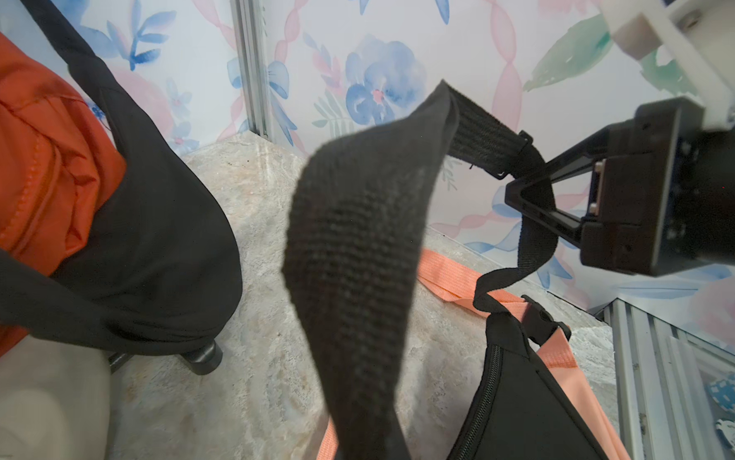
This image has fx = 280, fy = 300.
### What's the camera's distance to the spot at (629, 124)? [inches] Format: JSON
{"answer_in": 5.1}

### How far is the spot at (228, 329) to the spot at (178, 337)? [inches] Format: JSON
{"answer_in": 3.3}

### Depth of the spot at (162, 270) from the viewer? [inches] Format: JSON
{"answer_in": 10.7}

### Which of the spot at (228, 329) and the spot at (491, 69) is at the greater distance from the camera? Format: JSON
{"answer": "spot at (491, 69)"}

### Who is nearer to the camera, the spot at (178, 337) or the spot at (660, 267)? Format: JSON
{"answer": "spot at (660, 267)"}

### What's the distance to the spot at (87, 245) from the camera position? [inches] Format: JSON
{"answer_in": 8.4}

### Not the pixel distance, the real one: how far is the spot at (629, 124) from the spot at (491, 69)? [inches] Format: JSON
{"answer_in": 10.6}

